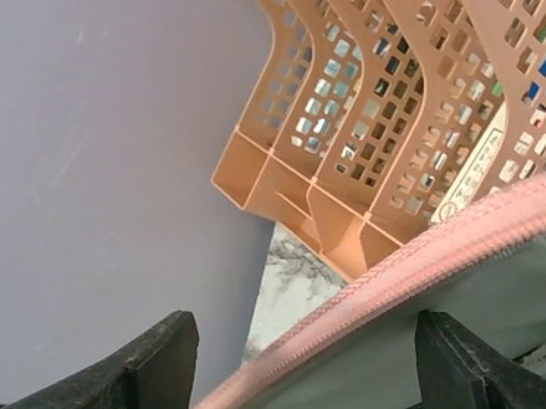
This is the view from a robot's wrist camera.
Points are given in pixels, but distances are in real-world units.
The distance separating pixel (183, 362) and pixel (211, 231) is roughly 0.547 m.
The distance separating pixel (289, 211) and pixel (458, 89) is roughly 0.225 m.
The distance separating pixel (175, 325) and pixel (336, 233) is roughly 0.419 m.
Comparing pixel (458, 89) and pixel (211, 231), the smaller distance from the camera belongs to pixel (458, 89).
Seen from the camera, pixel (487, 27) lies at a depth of 0.322 m.
